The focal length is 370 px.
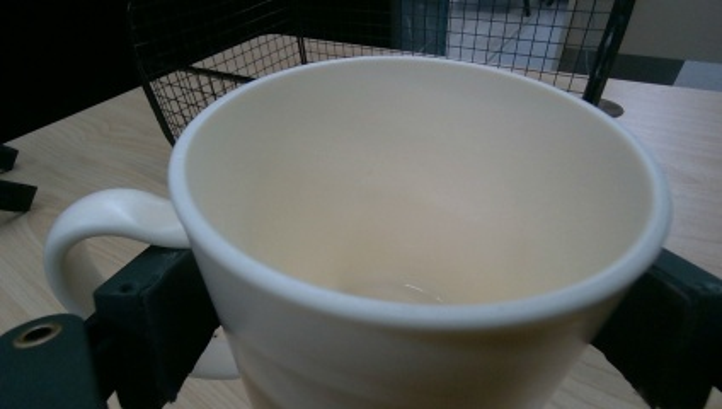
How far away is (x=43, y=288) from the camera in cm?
25.0

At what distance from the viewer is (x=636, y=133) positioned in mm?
331

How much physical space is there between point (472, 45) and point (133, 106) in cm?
242.5

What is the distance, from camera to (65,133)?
430mm

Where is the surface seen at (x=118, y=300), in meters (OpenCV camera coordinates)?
(-0.040, 0.016, 0.061)

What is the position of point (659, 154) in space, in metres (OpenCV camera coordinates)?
(0.249, -0.042, 0.306)

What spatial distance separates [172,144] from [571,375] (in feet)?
1.15

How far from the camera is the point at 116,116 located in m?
0.45

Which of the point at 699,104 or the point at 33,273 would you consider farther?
the point at 699,104

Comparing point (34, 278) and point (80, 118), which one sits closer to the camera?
point (34, 278)

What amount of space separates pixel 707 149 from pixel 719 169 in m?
0.03

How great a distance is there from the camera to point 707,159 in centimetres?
29.6

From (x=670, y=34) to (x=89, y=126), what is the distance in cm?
165.4

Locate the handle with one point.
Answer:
[92, 230]

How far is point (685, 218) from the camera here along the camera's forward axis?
0.818ft

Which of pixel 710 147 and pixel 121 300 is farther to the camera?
pixel 710 147

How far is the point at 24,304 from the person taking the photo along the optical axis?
9.50 inches

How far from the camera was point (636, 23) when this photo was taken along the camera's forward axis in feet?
4.14
